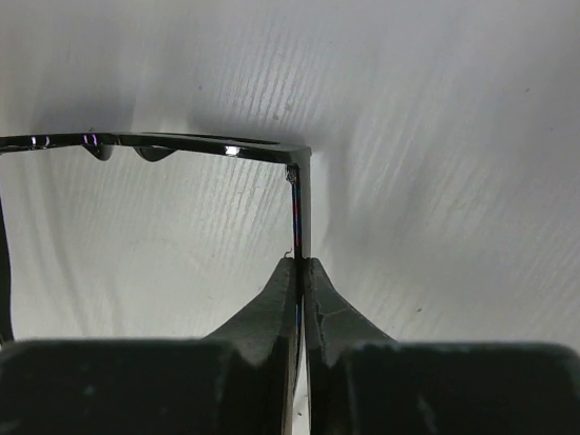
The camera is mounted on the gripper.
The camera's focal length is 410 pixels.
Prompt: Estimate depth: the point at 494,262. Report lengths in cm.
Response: 15.9 centimeters

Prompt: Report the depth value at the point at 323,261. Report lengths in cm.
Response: 17.7 centimeters

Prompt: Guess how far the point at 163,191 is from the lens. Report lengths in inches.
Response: 7.3 inches

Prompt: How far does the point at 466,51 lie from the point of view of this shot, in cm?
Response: 14.2 centimeters

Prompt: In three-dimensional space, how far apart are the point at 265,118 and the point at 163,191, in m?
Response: 0.058 meters

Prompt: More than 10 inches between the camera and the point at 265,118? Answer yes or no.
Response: no

